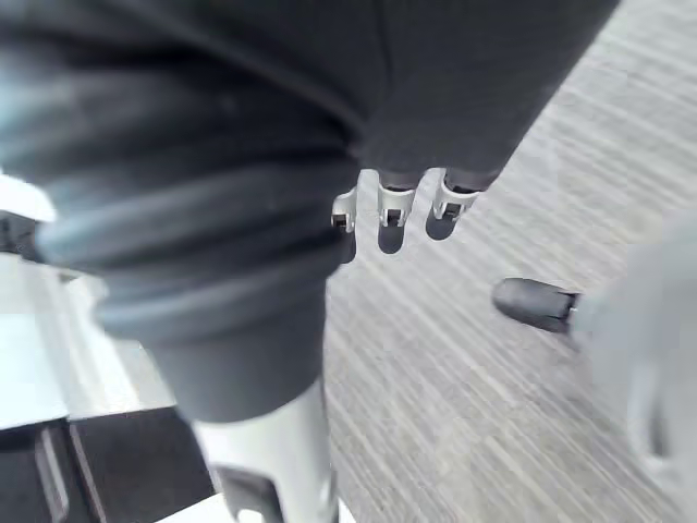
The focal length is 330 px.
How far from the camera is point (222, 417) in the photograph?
0.08 metres

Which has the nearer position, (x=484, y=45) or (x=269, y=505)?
(x=484, y=45)

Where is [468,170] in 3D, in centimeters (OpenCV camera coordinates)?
(4.1, -3.3, 10.3)

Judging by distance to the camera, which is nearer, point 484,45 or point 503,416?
point 484,45

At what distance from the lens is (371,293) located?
2.176 ft

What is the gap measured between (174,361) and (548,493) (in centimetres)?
63.5

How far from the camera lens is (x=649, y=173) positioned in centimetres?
48.2

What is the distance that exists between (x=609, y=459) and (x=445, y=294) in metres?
0.33

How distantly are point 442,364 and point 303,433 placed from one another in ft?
1.74

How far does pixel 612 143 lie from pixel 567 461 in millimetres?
490

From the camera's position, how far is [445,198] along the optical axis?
5.75 inches

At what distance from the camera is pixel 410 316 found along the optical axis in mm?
620

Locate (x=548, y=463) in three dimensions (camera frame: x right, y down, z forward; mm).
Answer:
(316, 286, 495)

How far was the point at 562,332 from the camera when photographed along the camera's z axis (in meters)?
0.48

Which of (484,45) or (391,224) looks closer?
(484,45)

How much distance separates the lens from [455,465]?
1.803 ft

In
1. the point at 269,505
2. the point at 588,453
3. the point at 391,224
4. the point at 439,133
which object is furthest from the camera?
the point at 588,453

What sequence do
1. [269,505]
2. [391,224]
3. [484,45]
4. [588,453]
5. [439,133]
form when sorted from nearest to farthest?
[484,45], [439,133], [269,505], [391,224], [588,453]

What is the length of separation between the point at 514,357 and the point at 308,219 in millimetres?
576

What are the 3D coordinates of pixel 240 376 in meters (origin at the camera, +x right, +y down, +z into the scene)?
(-0.022, 0.023, 0.073)

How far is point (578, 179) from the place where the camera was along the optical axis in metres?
0.52

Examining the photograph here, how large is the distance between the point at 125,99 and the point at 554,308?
0.55 metres

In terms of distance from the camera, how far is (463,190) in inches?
5.35
